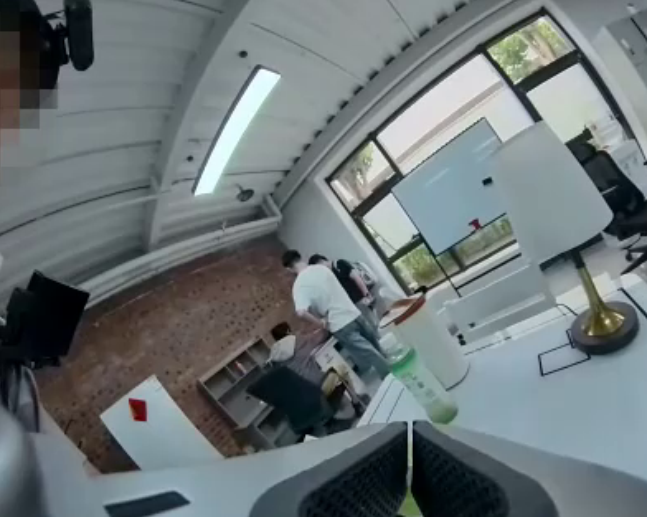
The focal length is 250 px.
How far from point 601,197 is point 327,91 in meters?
2.81

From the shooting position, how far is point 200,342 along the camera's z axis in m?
2.63

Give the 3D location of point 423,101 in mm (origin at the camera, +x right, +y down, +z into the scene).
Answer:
(1054, -1934, 2650)

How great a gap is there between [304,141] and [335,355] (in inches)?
103.91

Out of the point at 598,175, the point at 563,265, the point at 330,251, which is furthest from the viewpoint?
the point at 330,251

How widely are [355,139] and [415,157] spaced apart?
0.78 metres

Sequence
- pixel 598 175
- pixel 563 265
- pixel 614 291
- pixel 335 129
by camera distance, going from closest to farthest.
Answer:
pixel 614 291
pixel 598 175
pixel 563 265
pixel 335 129

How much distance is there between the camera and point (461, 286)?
237.0 centimetres

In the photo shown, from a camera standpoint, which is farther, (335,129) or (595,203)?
(335,129)

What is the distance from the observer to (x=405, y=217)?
3.20m

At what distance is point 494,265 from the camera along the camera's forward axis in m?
2.22

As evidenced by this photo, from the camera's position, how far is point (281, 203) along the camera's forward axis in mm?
3834

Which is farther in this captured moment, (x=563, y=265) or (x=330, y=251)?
(x=330, y=251)

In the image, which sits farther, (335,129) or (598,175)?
(335,129)

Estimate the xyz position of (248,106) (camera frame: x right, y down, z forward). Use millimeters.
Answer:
(-555, -1027, 1681)

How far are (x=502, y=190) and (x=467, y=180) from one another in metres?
2.16

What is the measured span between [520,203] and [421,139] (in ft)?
9.84

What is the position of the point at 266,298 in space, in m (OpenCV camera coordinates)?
(-0.768, 0.511, 3.420)

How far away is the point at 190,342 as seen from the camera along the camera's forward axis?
2.57 meters

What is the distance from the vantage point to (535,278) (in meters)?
0.58

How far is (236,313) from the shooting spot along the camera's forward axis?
10.075ft

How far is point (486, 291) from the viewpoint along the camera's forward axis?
2.292 feet

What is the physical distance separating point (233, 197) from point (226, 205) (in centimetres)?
15.3
